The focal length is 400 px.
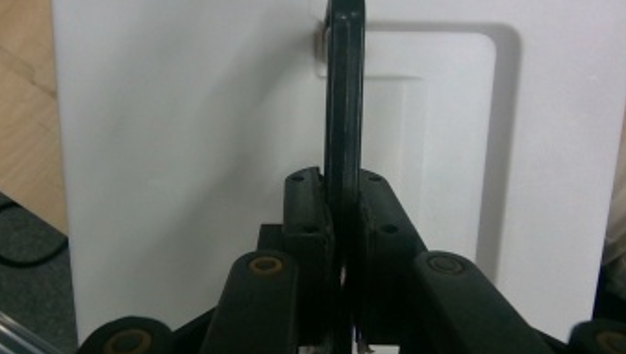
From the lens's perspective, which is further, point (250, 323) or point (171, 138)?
point (171, 138)

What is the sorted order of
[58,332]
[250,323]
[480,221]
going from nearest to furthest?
[250,323]
[480,221]
[58,332]

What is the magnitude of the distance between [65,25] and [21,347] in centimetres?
112.1

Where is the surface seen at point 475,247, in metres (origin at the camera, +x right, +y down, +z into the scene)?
(0.065, 0.028, 0.164)

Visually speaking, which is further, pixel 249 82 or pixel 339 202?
pixel 249 82

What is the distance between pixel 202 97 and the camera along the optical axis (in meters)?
0.140

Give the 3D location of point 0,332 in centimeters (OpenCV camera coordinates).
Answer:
(-75.7, 37.7, 92.3)

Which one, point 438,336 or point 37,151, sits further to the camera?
point 37,151

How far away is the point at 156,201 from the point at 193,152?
24 millimetres

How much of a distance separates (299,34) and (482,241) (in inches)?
4.22

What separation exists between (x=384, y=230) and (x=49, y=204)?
0.925 feet

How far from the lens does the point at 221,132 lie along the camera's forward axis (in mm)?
144

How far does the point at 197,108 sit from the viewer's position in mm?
141

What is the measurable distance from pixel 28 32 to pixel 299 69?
0.232 meters

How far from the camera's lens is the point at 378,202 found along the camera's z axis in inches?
3.48

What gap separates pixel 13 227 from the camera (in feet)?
2.931

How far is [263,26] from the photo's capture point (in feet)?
0.438

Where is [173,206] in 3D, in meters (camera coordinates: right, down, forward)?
(-0.053, 0.011, 0.149)

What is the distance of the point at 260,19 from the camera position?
0.436 feet

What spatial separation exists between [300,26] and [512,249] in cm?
11.9

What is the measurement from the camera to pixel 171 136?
0.471ft

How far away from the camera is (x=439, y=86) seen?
0.148m

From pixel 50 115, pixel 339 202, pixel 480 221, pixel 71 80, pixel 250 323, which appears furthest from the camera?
pixel 50 115
